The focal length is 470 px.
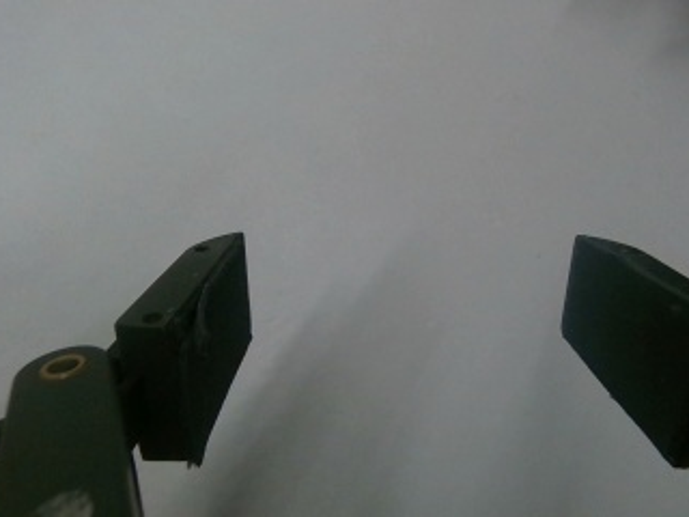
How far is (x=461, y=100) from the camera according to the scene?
7.80 inches

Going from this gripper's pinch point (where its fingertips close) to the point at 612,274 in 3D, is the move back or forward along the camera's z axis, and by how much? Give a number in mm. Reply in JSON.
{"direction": "back", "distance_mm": 26}

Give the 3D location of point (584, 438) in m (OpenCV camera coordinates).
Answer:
(0.071, 0.053, 0.135)

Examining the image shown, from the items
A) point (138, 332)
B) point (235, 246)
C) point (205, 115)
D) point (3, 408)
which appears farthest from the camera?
point (205, 115)

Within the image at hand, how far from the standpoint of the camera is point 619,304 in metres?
0.08

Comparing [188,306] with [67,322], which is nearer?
[188,306]

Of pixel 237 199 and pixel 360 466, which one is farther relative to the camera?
pixel 237 199

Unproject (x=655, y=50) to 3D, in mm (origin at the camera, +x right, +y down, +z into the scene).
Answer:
(160, -107, 234)

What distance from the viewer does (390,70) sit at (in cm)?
20.2

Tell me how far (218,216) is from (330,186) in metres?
0.04

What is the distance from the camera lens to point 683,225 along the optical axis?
17.8 centimetres

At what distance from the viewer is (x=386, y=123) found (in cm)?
18.6

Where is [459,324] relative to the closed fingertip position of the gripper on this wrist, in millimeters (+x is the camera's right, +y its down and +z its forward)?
(23, 19, 37)

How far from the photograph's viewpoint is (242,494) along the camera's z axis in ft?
0.40

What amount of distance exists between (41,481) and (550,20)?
0.896ft

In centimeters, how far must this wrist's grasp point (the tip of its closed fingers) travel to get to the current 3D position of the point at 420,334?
4.2

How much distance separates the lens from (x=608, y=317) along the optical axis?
0.282 feet

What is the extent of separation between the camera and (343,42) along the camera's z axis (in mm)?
207

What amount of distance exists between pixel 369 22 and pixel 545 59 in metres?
0.09

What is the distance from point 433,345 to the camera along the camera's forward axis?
0.14 metres

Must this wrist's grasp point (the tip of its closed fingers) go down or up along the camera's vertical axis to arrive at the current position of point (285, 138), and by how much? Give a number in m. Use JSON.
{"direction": "up", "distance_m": 0.047}

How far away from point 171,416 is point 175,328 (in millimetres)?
14

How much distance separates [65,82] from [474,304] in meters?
0.17

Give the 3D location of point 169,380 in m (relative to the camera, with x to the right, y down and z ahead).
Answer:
(-0.025, 0.018, 0.069)

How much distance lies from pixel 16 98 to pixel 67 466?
171 mm

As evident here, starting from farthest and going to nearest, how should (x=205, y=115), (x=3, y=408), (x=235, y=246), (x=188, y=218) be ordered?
1. (x=205, y=115)
2. (x=188, y=218)
3. (x=3, y=408)
4. (x=235, y=246)

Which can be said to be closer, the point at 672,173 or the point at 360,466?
the point at 360,466
